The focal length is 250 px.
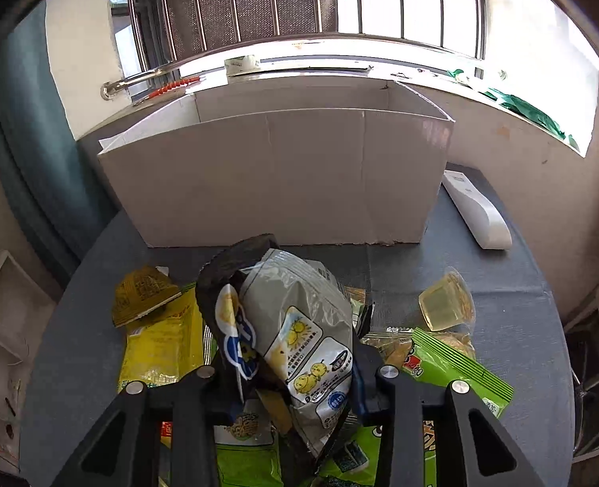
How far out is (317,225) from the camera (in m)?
0.203

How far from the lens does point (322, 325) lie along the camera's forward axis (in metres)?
0.084

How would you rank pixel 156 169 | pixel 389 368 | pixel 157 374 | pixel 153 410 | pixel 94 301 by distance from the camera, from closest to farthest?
pixel 153 410
pixel 389 368
pixel 157 374
pixel 156 169
pixel 94 301

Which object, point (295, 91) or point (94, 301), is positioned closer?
point (94, 301)

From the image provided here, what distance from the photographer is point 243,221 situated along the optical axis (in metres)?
0.204

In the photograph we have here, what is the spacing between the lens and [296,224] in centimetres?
20.4

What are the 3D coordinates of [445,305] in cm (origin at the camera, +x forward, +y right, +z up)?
(14.4, 10.1, -4.1)

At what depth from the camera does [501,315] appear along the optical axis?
151 mm

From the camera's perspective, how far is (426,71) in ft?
1.613

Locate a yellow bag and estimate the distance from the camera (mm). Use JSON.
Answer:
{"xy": [161, 342], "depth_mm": 140}

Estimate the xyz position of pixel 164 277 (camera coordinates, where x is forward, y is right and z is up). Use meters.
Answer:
(0.169, -0.106, -0.025)

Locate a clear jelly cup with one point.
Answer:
(445, 306)

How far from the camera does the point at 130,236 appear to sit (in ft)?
0.831

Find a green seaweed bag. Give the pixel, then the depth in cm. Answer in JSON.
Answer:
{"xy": [451, 362], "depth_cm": 10.1}

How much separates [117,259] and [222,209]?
6.18 inches

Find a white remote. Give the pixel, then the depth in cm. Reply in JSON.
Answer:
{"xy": [477, 209], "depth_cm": 21.4}

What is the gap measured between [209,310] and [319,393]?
50mm

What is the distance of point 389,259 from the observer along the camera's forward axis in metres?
0.203

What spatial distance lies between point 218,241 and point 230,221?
0.030 m

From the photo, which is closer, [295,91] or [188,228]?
[188,228]

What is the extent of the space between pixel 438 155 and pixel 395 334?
0.421ft

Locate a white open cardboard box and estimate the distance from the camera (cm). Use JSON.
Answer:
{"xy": [276, 175], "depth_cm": 17.0}
